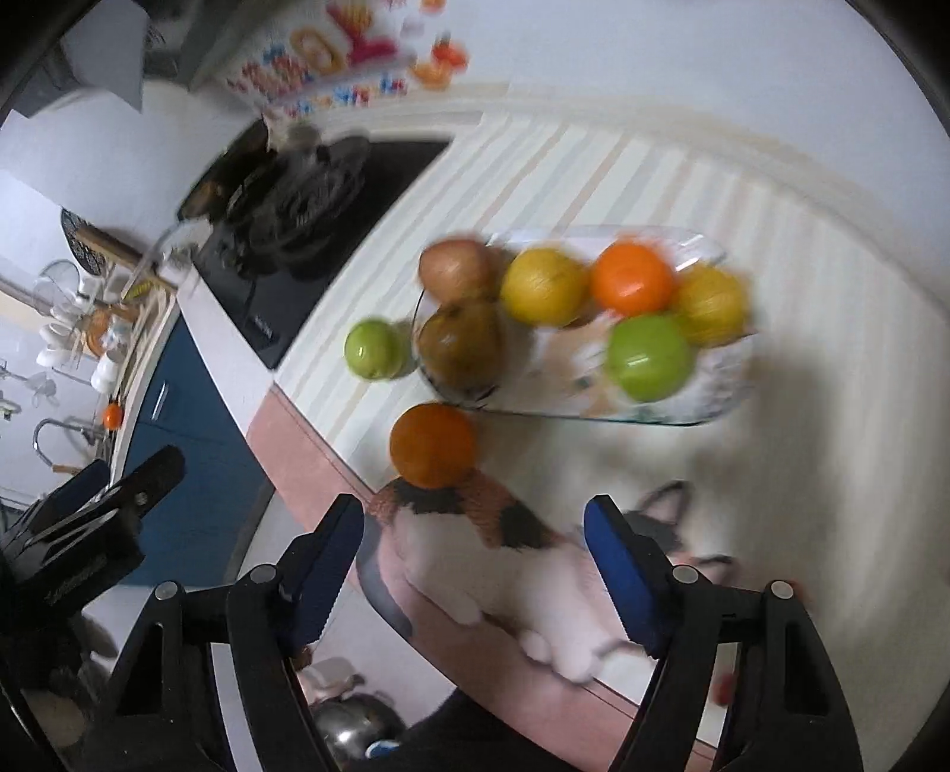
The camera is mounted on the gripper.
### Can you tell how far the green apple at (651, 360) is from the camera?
198 mm

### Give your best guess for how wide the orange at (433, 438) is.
61 mm

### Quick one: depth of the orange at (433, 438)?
246 mm

